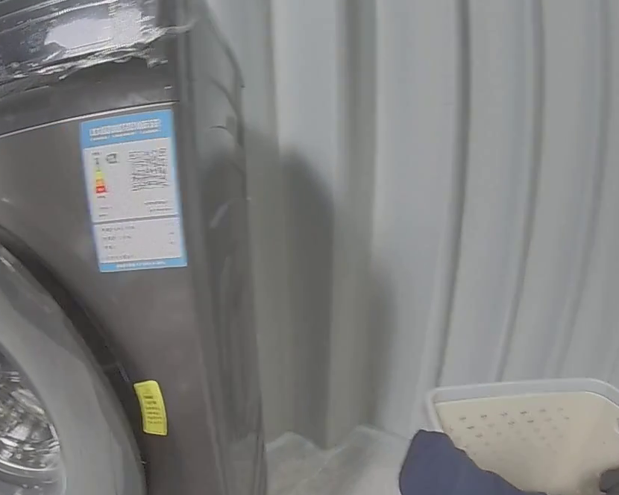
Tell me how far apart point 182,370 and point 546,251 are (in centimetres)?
92.6

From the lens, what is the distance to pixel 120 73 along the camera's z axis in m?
0.245

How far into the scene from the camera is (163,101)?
0.254m

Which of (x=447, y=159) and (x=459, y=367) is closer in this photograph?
(x=447, y=159)

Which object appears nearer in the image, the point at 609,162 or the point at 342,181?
the point at 342,181

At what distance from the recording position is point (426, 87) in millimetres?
793

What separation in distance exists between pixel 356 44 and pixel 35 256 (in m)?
0.719

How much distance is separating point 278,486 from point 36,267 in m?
0.748

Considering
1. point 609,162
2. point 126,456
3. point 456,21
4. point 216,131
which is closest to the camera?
point 126,456

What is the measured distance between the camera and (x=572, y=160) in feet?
2.774

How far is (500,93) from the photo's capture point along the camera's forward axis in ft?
2.663

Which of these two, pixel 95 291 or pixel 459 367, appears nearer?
pixel 95 291

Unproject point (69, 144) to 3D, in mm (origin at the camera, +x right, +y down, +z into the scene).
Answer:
(-166, -81, 253)

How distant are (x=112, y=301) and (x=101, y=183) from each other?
8.8 centimetres

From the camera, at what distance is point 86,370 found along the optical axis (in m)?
0.240

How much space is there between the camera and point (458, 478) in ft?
1.180

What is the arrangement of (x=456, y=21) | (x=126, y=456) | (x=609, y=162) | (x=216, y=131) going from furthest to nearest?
(x=609, y=162), (x=456, y=21), (x=216, y=131), (x=126, y=456)

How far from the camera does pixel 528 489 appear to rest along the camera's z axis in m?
0.613

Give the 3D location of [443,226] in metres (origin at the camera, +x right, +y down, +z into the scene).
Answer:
(0.279, -0.050, 0.814)

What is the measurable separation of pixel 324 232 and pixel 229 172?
37.9 centimetres

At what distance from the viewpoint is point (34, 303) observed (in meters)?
0.230

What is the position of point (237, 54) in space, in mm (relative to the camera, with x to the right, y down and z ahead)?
(-131, -374, 734)

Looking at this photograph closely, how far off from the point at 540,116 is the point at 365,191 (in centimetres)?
43.3
